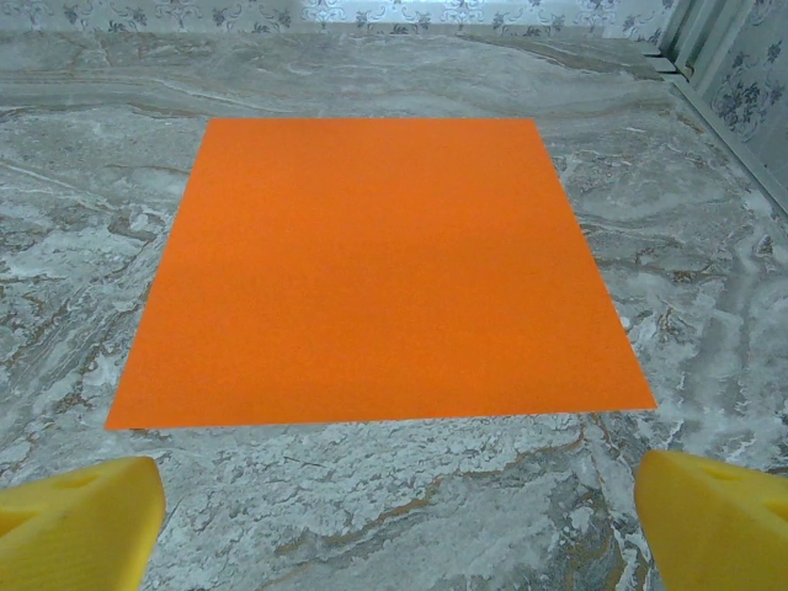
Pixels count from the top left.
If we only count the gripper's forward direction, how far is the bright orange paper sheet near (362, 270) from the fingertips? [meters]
I'd say 0.128m.

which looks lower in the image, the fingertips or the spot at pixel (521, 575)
The spot at pixel (521, 575) is lower in the image.

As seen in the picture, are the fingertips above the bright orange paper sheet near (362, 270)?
No.

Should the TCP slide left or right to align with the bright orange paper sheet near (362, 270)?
Pretty sure it's left.

